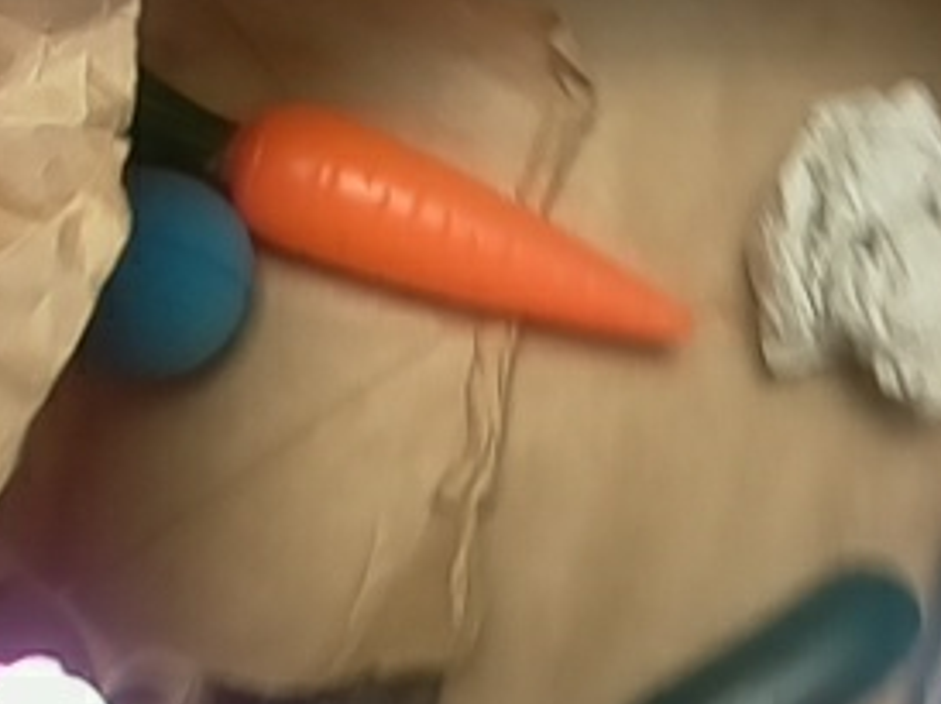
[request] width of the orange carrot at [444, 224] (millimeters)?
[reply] 26 mm.
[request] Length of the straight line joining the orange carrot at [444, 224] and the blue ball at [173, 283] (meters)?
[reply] 0.052 m.
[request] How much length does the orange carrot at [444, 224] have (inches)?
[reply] 3.8 in.
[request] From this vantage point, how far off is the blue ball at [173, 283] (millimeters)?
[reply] 202 mm.
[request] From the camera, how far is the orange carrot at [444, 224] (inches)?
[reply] 8.6 in.
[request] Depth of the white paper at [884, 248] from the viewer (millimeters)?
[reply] 214 mm.
